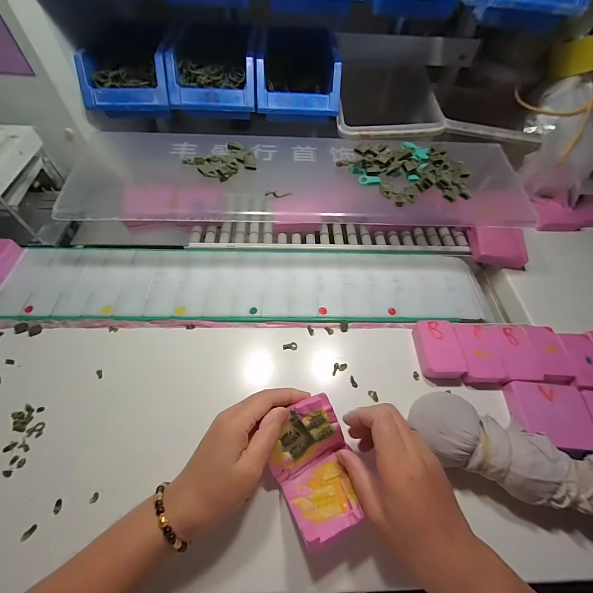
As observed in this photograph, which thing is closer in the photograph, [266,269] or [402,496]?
[402,496]

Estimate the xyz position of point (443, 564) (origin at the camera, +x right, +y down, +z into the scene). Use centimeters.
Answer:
(10.2, 18.6, 20.3)

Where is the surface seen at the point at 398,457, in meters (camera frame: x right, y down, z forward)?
(0.079, 0.124, 0.226)

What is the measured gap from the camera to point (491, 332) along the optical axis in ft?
1.227

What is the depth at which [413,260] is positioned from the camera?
1.475 feet

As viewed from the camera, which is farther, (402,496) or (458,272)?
(458,272)

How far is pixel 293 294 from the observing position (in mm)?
410

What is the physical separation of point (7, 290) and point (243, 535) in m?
0.425

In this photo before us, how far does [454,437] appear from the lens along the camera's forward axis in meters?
0.274

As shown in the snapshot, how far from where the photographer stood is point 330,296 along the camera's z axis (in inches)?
16.15

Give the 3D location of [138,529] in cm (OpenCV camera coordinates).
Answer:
(-11.5, 17.0, 21.3)

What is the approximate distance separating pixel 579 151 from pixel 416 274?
345mm

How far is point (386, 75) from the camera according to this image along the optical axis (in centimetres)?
56.9

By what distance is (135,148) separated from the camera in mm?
524

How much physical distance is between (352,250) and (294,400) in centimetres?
26.9

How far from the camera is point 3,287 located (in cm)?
39.4

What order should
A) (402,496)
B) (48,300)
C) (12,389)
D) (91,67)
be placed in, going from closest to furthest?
(402,496), (12,389), (48,300), (91,67)

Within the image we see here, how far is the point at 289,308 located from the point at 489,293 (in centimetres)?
32.0

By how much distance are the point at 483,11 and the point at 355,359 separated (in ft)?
1.553

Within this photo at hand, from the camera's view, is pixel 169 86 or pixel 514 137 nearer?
pixel 169 86

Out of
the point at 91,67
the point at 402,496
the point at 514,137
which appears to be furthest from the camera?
the point at 514,137

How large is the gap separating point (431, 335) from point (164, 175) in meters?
0.569

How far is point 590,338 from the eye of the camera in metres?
0.387
